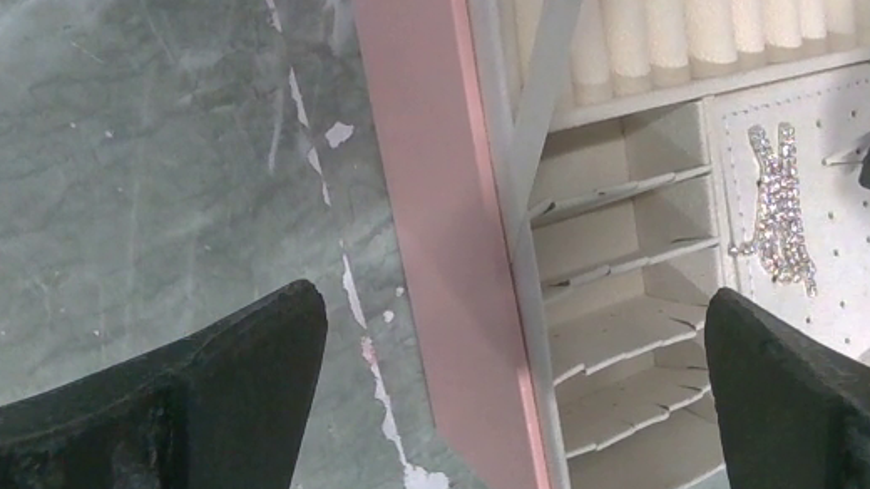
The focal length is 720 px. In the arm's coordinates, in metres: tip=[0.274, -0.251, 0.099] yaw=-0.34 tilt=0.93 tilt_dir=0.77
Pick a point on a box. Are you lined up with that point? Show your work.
Box: pixel (546, 350)
Where the gripper would land if lowered vertically: (473, 284)
Gap right in the picture ≈ 0.013 m
Gap up in the picture ≈ -0.015 m
Picture right, in the arm's axes = (cos(yaw), sin(yaw)) = (cos(-0.34), sin(-0.34)) = (0.943, -0.333)
Picture up, in the arm's axes = (-sin(yaw), cos(yaw)) = (0.333, 0.943)
Move = gap right × picture right + gap up × picture up = 0.013 × (0.943, -0.333) + (-0.015) × (0.333, 0.943) = (0.007, -0.018) m
New position = tip + move = (0.274, -0.251) + (0.007, -0.018) = (0.281, -0.269) m
Distance to move = √(0.007² + (-0.018)²) = 0.019 m
Lined up (within 0.02 m)? 0.019 < 0.02, so yes
